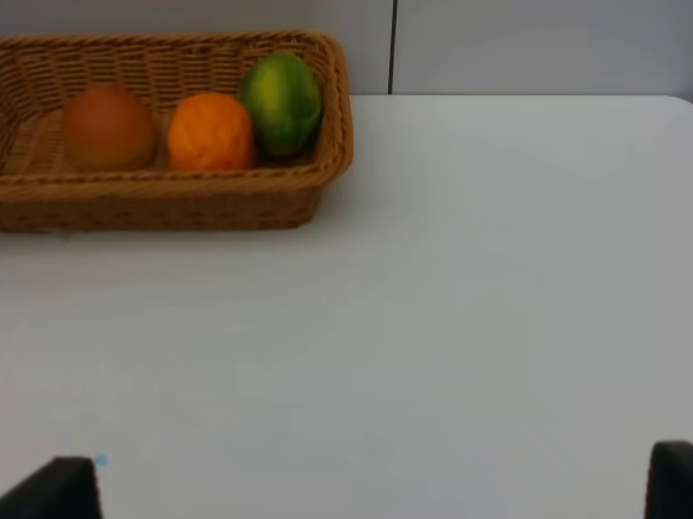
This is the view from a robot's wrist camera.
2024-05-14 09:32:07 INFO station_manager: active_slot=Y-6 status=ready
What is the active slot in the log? The active slot is Y-6.
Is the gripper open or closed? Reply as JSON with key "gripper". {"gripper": "open"}
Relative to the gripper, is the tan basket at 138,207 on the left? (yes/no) Yes.
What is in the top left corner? A brown wicker basket
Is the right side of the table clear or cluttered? Clear
